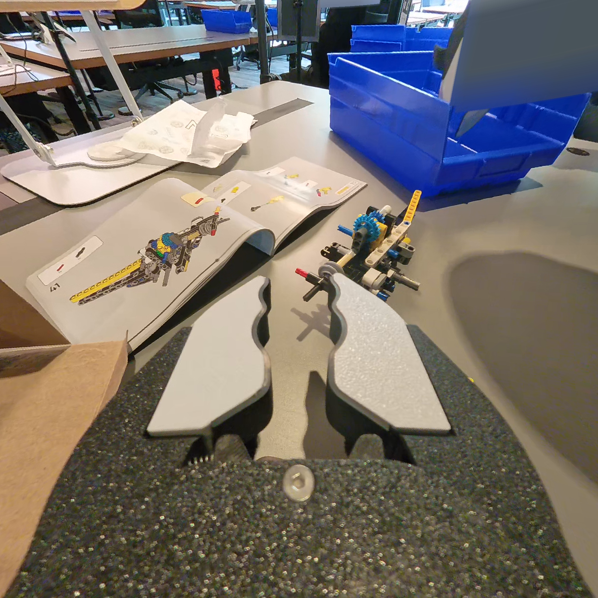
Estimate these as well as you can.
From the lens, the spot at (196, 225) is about 23.3 cm away.
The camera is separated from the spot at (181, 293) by 20.3 cm.
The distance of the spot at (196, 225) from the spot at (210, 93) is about 256.5 cm.
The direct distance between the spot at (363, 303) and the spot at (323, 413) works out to 9.4 cm.
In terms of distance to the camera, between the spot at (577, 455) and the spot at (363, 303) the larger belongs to the spot at (577, 455).
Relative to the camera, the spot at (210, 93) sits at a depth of 216.1 cm.
